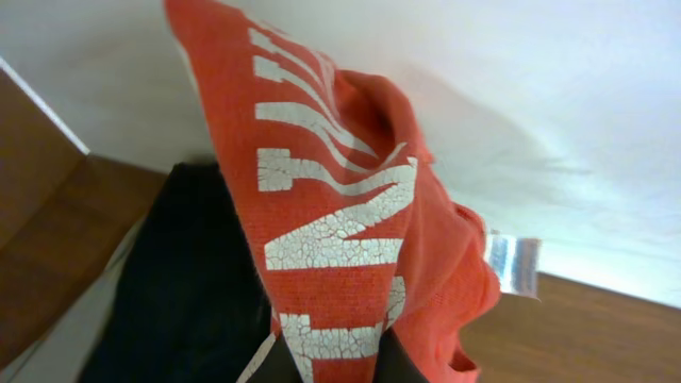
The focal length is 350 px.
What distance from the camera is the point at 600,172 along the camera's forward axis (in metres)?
0.250

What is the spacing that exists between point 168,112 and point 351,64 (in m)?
0.205

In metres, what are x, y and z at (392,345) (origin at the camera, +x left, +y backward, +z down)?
(-0.010, -0.066, 0.029)

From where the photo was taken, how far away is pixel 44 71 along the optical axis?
34.4 cm

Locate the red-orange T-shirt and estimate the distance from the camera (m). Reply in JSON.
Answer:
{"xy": [341, 214], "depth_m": 0.078}

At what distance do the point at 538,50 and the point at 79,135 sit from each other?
0.504 m

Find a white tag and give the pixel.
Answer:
[513, 262]

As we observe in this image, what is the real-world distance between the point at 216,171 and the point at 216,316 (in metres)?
0.152

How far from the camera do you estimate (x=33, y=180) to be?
1.332 feet

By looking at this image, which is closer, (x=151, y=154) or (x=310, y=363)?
(x=310, y=363)

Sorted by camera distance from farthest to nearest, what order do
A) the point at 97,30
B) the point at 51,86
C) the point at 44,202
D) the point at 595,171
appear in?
the point at 44,202 → the point at 51,86 → the point at 97,30 → the point at 595,171

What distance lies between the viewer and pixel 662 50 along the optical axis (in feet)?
0.570

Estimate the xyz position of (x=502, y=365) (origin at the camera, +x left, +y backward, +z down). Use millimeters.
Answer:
(-159, -339, 171)

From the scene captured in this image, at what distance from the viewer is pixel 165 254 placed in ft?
1.082

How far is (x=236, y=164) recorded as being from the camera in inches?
3.23

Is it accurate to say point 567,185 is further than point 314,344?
Yes

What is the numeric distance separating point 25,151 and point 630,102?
567mm

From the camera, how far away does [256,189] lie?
0.079m

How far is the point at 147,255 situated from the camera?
0.331 meters
